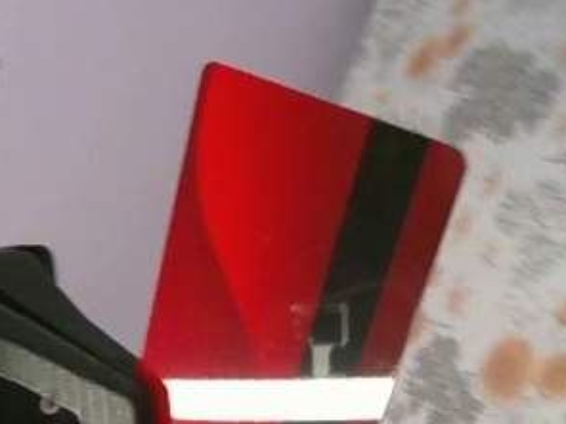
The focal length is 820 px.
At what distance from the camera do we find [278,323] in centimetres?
14.2

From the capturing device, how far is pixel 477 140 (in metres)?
0.617

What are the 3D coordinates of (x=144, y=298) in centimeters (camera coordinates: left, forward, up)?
(13.7, 80.4, -8.7)

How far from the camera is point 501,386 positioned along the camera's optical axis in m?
0.492

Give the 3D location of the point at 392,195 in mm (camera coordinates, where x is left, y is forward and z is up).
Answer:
(-17, 128, 2)

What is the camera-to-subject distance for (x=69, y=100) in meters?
0.764

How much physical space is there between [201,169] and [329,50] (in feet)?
2.467

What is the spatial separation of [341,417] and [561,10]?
0.525 m

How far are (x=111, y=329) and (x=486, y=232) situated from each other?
1.285ft

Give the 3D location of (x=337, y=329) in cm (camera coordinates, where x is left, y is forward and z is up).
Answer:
(-0.9, 13.5, -2.0)

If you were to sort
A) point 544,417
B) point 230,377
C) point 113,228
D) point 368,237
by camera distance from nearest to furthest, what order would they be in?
point 368,237
point 230,377
point 544,417
point 113,228

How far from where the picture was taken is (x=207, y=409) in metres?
0.155

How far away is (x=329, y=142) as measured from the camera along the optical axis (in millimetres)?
133

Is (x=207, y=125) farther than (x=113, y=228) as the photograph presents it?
No

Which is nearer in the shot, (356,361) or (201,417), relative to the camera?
(356,361)

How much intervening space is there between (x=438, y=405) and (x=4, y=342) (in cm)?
40.6

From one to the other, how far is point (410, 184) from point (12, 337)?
0.098 m

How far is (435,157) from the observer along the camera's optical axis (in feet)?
0.405

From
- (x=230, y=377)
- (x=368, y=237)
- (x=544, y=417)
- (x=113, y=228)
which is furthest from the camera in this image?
(x=113, y=228)

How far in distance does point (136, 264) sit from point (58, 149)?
0.431ft

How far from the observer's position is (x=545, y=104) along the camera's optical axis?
1.865 ft

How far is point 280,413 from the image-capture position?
145 millimetres
